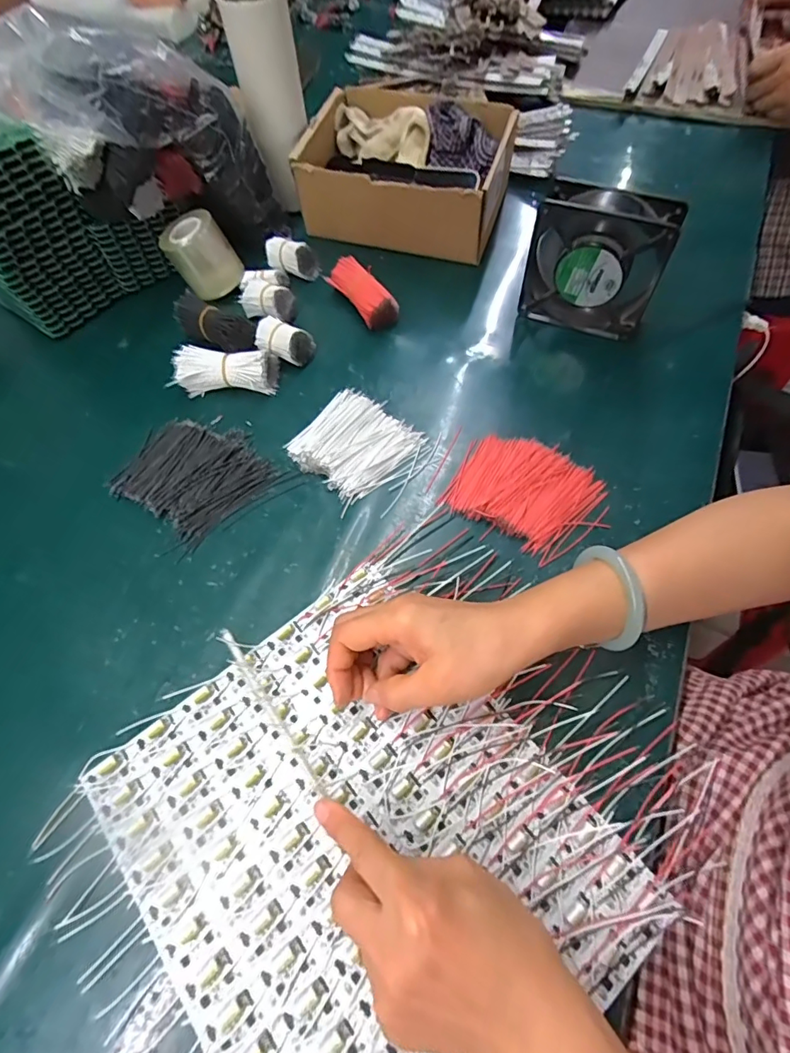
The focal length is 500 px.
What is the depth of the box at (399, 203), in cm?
57.4
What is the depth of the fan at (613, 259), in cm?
47.6
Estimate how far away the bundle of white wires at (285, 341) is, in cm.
49.8
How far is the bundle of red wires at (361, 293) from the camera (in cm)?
52.9
